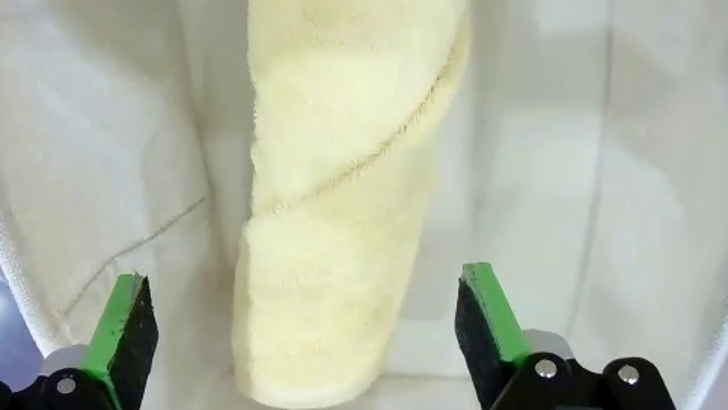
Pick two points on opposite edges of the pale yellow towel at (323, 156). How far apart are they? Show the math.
Actual span: about 6.7 cm
Opposite edges: (251, 150), (435, 166)
Apparent span = sqrt((435 - 251)^2 + (166 - 150)^2) = 185 px
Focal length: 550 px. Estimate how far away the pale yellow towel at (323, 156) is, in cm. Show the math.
Depth = focal length * actual span / apparent span = 550 * 6.7 / 185 = 19.9 cm
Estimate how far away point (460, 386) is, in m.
0.294
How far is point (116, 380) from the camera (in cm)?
10.0
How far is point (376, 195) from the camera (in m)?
0.189
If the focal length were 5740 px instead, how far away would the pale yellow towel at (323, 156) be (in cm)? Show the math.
Depth = focal length * actual span / apparent span = 5740 * 6.7 / 185 = 207.9 cm
